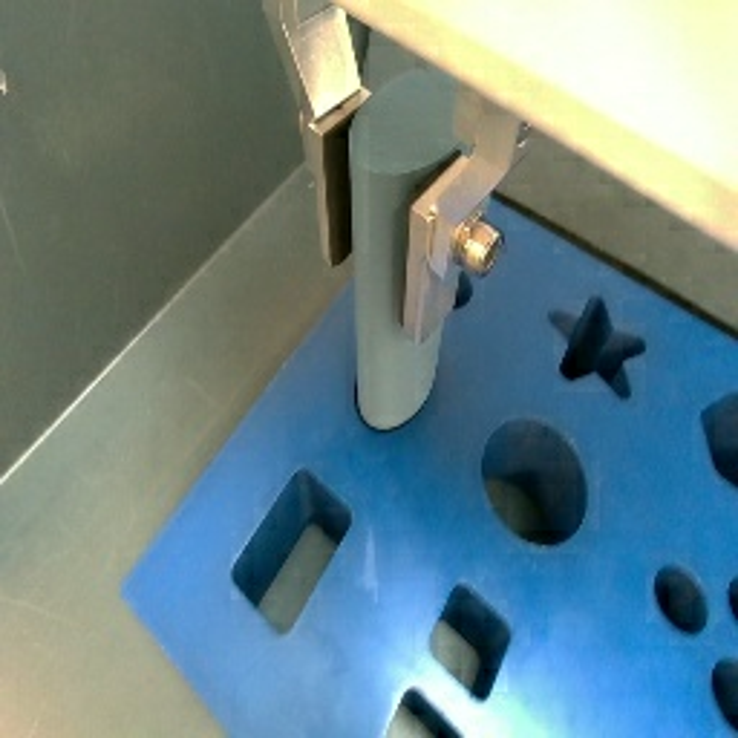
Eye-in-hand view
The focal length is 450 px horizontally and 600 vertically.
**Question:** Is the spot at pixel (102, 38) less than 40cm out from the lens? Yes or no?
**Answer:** yes

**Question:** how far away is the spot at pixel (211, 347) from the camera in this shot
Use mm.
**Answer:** 275mm or so.

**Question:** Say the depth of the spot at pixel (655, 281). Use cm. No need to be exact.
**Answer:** Around 29cm.

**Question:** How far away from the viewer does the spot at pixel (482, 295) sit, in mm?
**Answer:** Maybe 228mm.

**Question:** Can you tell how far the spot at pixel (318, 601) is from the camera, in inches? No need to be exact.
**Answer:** Depth: 6in.

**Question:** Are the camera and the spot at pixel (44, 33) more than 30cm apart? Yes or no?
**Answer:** no

